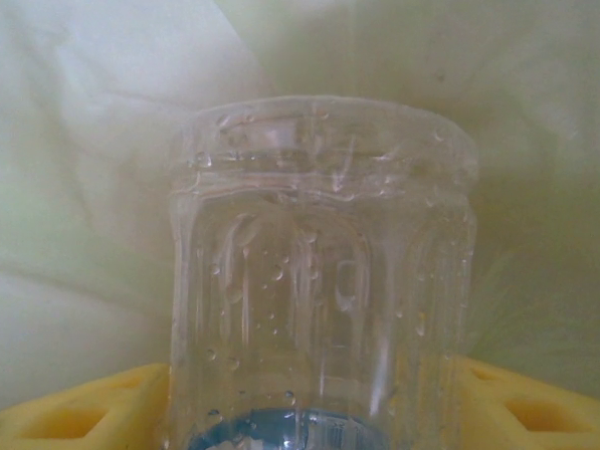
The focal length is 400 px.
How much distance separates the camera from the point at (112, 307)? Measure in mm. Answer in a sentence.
The camera is separated from the point at (112, 307) by 126 millimetres.
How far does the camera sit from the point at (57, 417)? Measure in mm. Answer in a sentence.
In this image, the depth of the point at (57, 417) is roughly 68 millimetres.
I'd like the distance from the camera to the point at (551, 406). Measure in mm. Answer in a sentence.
Seen from the camera, the point at (551, 406) lies at a depth of 69 millimetres.
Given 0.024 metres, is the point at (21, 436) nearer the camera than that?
Nope.
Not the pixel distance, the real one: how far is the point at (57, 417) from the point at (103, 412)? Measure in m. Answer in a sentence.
As the crow flies, the point at (57, 417) to the point at (103, 412) is 0.01 metres.
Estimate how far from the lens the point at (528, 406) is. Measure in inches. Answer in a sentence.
The point at (528, 406) sits 3 inches from the camera.
